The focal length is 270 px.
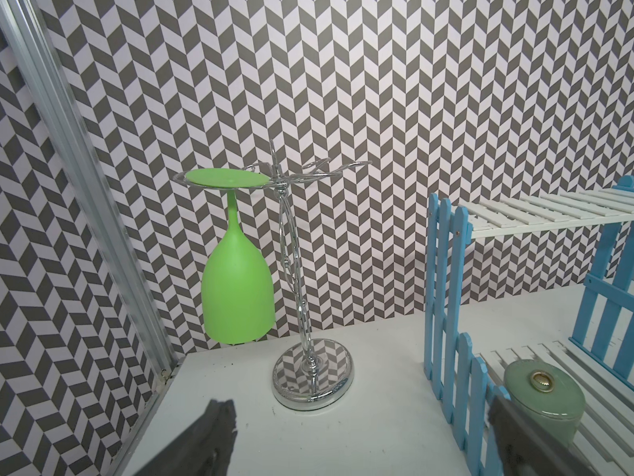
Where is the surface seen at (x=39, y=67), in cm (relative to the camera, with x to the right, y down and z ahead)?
(-35.9, -20.7, 41.8)

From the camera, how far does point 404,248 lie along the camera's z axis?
0.56 m

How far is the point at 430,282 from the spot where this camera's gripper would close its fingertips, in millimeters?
316

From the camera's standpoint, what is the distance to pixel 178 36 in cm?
43.5

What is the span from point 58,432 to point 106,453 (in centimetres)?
9.4

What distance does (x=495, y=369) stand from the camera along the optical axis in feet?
1.32

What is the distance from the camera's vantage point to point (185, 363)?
55.6cm

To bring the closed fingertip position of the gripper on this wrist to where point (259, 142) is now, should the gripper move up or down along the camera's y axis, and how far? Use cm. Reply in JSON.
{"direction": "up", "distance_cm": 20.8}

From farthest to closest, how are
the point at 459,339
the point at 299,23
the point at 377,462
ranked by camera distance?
the point at 299,23 → the point at 377,462 → the point at 459,339

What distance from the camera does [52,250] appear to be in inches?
16.21

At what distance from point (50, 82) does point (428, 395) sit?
0.69 metres

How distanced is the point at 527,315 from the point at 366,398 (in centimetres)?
40.5

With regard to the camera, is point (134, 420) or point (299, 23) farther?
point (134, 420)

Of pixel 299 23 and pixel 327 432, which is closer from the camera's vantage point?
pixel 327 432

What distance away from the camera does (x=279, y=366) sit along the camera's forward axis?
474mm

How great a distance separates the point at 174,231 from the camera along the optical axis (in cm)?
52.2

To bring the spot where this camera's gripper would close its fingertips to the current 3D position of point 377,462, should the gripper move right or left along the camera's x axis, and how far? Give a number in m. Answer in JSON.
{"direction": "right", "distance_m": 0.067}

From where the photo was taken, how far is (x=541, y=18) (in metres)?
0.44

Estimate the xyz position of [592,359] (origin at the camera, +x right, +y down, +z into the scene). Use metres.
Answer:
(0.479, 0.196, 0.392)

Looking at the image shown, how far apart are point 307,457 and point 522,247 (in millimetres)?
609

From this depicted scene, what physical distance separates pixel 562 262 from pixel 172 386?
90.3 centimetres

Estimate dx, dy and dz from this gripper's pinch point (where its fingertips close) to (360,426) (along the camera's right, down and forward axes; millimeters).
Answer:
(53, 204, 280)

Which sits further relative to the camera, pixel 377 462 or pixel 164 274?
pixel 164 274

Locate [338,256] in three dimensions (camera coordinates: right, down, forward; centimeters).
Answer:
(5.2, 3.9, 55.5)

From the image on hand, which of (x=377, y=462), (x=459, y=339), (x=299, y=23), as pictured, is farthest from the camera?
(x=299, y=23)

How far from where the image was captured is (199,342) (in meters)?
0.59

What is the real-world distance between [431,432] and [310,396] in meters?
0.18
